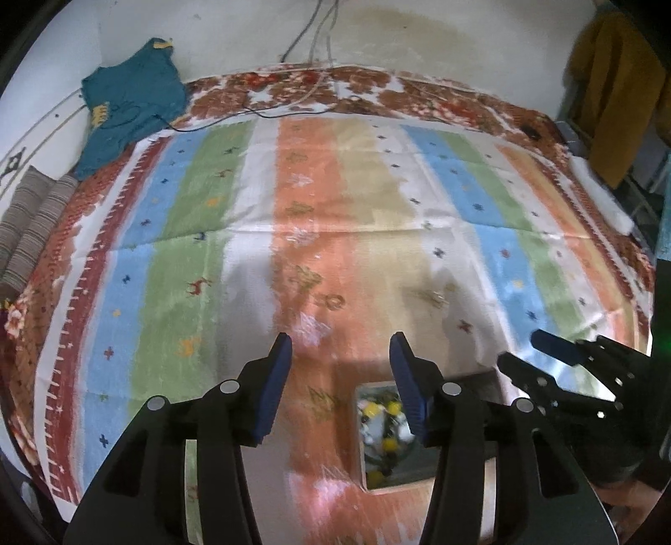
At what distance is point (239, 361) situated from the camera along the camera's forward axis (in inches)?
9.62

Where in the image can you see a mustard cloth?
[608, 84]

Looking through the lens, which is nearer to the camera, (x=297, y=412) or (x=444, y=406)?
(x=444, y=406)

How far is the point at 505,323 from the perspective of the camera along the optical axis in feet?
0.987

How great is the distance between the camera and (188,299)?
0.279 metres

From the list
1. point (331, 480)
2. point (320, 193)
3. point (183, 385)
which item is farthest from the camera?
point (320, 193)

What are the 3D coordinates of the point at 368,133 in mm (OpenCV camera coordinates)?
(67, -337, 539)

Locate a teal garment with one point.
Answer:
[130, 109]

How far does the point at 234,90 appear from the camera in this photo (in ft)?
2.043

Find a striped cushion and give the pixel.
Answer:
[37, 221]

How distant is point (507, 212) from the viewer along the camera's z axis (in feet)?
1.459

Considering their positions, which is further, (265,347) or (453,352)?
(453,352)

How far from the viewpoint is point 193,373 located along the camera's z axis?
0.230 meters

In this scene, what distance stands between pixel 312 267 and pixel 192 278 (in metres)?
0.158

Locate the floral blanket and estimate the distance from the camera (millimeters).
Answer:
(420, 97), 703 millimeters

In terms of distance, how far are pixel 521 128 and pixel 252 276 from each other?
1141mm

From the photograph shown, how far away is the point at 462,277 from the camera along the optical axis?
33.8cm

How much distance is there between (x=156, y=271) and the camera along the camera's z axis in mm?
294

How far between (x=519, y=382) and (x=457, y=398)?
0.112 metres

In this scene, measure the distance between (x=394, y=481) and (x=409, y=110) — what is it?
881mm

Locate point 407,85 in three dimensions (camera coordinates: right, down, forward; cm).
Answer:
(23.7, -67.9, 71.1)
